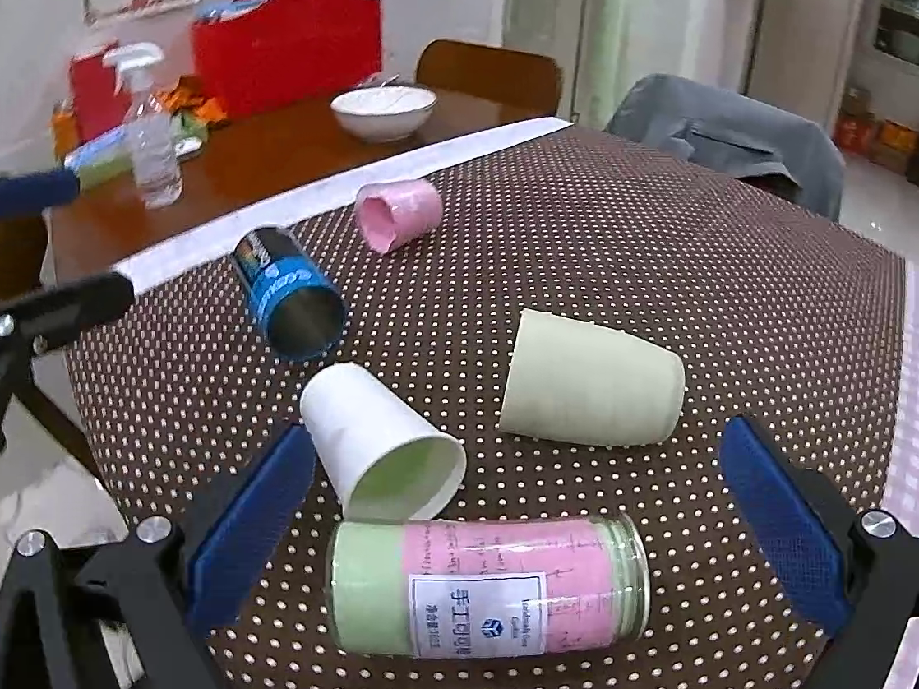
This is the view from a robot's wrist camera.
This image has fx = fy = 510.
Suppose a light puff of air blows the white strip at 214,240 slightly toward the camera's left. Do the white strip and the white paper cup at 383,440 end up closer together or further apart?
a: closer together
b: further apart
b

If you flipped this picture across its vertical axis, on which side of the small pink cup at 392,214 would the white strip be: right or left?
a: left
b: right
b

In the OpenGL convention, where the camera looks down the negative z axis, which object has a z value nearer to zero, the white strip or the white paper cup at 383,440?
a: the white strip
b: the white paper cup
b

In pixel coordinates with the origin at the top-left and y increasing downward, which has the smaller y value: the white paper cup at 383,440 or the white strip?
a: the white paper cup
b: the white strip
b

